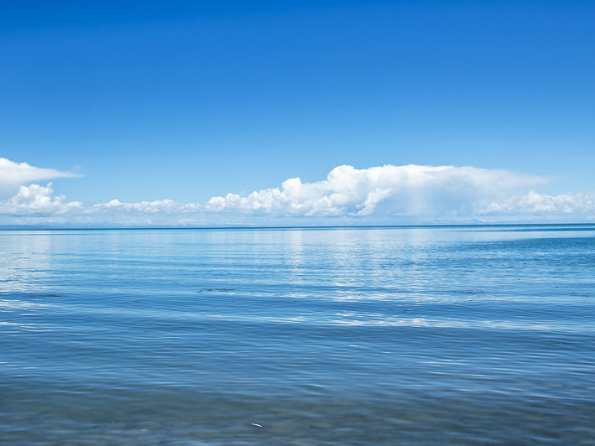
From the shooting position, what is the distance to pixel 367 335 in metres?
21.6

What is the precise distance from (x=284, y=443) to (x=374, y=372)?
19.5 ft

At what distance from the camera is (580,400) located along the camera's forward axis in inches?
552

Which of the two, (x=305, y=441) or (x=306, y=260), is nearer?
(x=305, y=441)

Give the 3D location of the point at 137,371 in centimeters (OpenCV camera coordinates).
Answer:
(-435, 405, 1550)

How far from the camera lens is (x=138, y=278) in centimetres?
4272

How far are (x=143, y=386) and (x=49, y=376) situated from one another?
2748 millimetres

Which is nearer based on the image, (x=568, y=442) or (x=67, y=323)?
(x=568, y=442)

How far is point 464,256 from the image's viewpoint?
73207mm

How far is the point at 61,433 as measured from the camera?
420 inches

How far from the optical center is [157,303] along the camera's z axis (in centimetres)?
2949

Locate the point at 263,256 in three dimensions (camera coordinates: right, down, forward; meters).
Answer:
(-4.49, 4.35, 74.45)

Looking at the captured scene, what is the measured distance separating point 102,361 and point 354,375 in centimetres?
716

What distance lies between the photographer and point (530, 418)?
12.6m

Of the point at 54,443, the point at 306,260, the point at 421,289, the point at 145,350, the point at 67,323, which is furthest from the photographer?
the point at 306,260

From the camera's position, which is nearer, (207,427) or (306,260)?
(207,427)

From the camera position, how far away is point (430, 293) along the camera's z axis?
119 ft

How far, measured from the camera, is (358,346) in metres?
19.6

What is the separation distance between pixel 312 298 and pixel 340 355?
14617mm

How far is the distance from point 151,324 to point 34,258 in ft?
173

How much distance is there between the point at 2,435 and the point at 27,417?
1.04 meters

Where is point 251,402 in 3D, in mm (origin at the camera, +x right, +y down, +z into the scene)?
(-1053, 4030, 13116)

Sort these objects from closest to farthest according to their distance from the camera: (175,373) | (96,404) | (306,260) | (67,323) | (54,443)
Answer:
(54,443) → (96,404) → (175,373) → (67,323) → (306,260)
